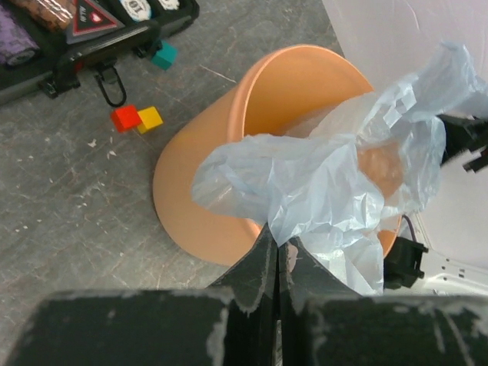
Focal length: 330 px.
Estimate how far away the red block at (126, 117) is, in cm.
40.9
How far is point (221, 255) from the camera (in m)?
0.379
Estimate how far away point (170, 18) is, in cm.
44.8
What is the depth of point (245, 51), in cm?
59.3
